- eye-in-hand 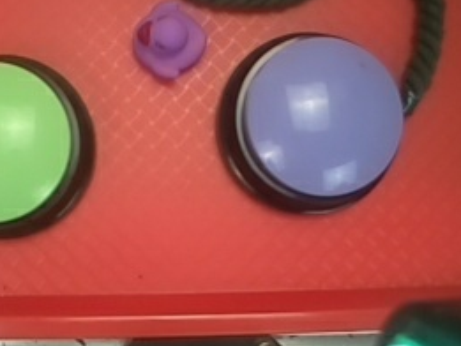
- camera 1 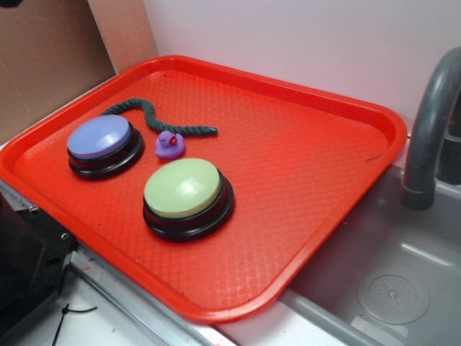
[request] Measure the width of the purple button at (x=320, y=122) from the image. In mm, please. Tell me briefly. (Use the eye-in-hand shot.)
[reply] My estimate is 74 millimeters.
